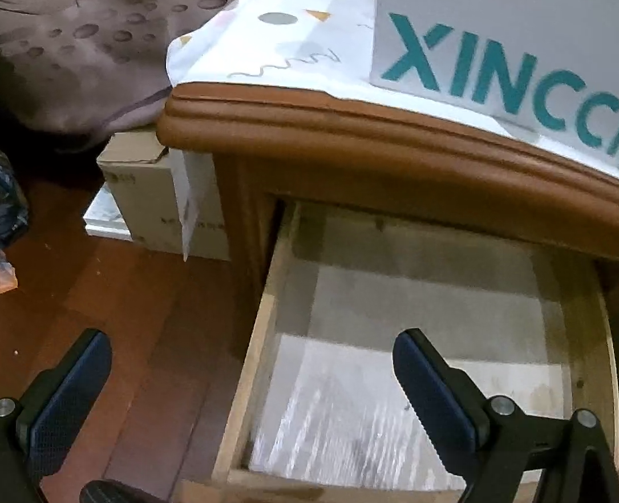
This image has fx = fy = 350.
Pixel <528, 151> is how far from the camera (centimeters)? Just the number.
15.2
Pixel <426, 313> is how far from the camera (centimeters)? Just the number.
34.3
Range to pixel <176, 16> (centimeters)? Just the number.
42.9
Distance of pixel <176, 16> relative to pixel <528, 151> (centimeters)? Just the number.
52.3
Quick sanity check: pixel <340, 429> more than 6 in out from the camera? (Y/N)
Y
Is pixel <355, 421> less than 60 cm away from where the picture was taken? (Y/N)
Y
